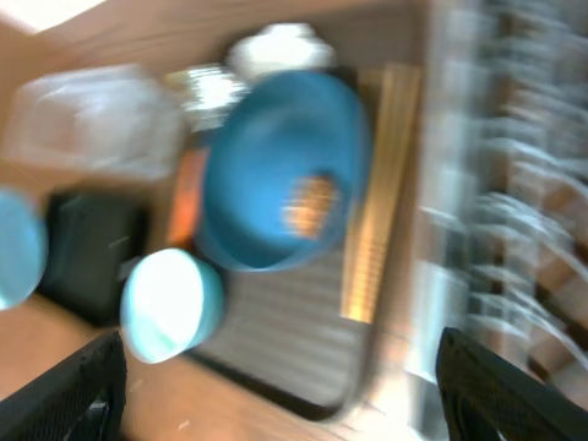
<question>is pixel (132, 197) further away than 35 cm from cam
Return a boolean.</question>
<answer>true</answer>
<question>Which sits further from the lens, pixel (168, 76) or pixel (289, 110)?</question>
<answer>pixel (168, 76)</answer>
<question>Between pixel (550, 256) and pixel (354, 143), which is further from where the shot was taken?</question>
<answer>pixel (354, 143)</answer>
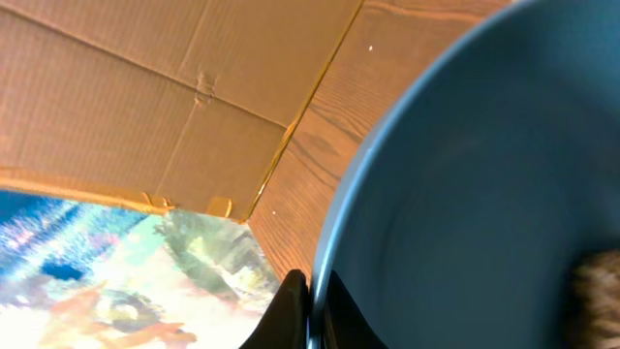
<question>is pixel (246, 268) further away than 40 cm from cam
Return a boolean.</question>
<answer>true</answer>
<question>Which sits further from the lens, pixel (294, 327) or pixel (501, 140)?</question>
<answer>pixel (501, 140)</answer>
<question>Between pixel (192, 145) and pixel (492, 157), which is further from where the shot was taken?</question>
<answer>pixel (192, 145)</answer>
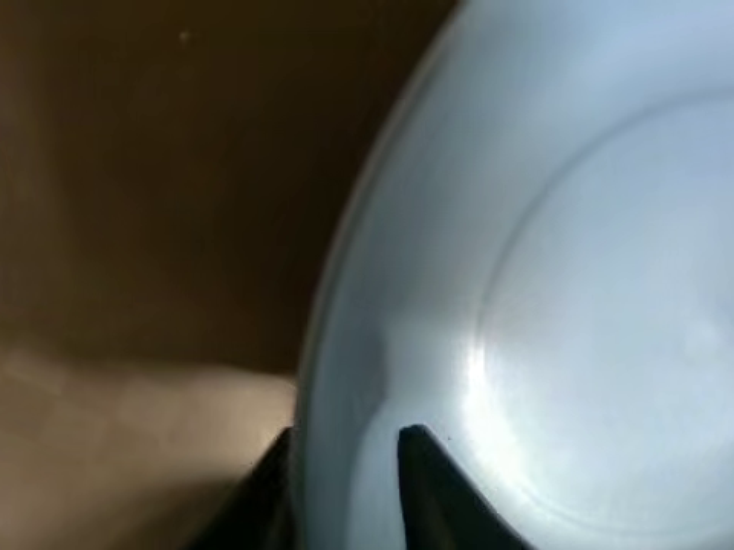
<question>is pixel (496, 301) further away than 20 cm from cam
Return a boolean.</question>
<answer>false</answer>
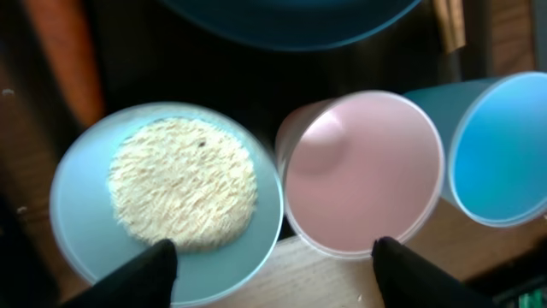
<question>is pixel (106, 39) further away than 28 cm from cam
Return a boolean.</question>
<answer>false</answer>
